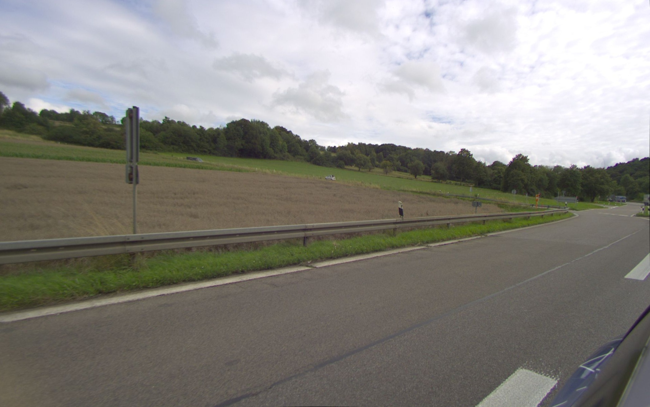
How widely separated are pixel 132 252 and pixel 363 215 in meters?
23.1

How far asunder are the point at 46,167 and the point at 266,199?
32.4 metres

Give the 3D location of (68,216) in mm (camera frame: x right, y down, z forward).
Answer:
(-11647, 758, 15509)

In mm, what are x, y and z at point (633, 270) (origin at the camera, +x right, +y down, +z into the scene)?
(6797, 1482, 7289)

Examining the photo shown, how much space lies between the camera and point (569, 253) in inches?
380

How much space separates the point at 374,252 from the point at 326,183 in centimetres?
5718

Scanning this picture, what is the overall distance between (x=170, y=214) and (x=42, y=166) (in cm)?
4159

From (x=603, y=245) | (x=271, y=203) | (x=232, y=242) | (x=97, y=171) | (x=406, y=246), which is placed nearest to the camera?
(x=232, y=242)

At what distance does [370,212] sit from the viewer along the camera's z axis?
30.2 metres

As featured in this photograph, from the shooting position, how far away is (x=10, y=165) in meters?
42.9

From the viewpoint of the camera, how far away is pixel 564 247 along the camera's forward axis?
1088 cm

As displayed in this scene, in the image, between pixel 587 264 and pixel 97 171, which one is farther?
pixel 97 171

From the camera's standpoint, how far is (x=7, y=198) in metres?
21.2

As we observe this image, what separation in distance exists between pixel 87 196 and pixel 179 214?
32.6ft

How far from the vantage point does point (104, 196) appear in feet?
86.5

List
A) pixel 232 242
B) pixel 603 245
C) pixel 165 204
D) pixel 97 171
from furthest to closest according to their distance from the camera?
pixel 97 171
pixel 165 204
pixel 603 245
pixel 232 242

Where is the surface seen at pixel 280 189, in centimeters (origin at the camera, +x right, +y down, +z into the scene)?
(-577, -139, 4769)

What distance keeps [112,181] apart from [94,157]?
32326 mm

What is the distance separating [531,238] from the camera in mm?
12791

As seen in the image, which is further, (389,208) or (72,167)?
(72,167)

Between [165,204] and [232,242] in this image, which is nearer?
[232,242]

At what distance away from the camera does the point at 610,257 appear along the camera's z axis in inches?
354

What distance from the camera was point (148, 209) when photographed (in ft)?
73.0
